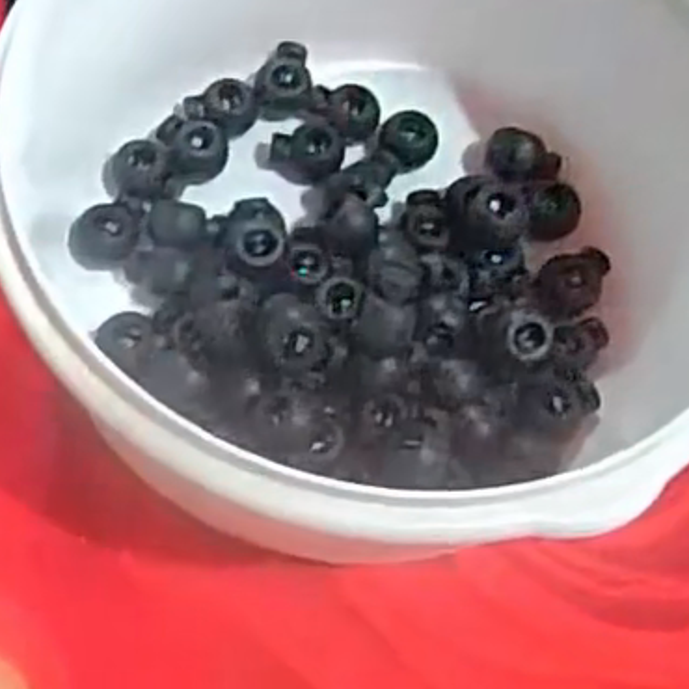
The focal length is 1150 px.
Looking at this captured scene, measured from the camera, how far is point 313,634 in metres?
0.27

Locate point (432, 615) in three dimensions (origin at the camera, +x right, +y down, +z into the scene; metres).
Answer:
(0.019, 0.062, 0.271)

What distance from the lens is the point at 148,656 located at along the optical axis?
260 mm

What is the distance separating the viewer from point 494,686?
0.879ft

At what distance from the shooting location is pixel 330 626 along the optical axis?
26.6 cm

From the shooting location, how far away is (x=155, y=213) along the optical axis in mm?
289

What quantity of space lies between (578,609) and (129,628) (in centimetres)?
10.4

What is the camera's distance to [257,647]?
0.26 meters

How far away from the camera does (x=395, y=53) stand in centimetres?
32.5

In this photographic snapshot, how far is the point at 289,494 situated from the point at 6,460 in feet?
0.33

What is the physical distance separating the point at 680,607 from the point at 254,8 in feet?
0.59

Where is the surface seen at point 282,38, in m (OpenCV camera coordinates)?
(-0.017, -0.084, 0.313)

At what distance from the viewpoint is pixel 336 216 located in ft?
0.95

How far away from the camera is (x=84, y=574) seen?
0.872ft

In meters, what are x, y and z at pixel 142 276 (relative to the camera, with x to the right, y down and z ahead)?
(-0.052, -0.017, 0.289)
